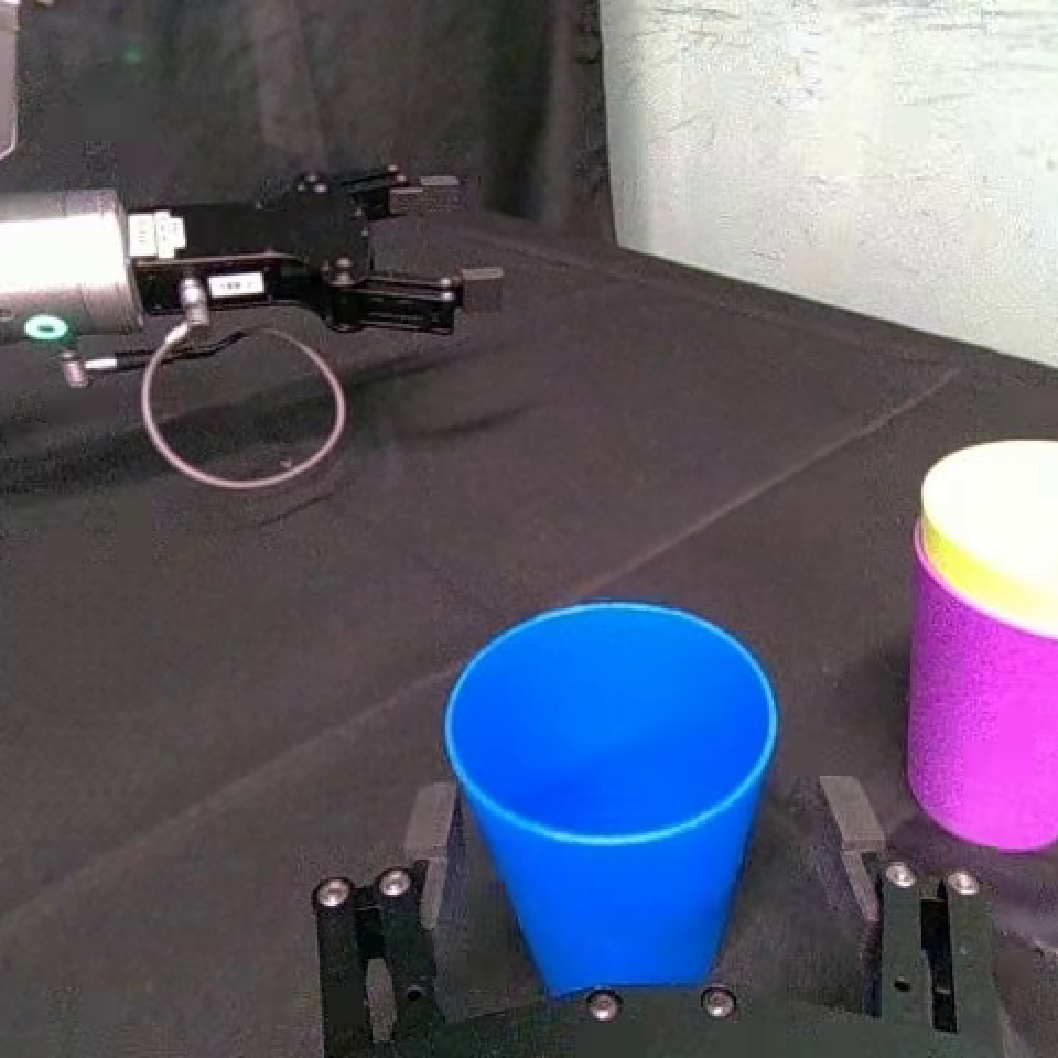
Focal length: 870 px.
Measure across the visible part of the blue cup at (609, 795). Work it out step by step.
True span ≈ 5.2 cm
Endpoints: (471, 806), (761, 785)
Apparent span = √((761 − 471)² + (806 − 785)²) = 291 px
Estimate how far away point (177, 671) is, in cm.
30.8
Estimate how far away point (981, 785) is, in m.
0.215
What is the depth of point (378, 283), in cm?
36.4
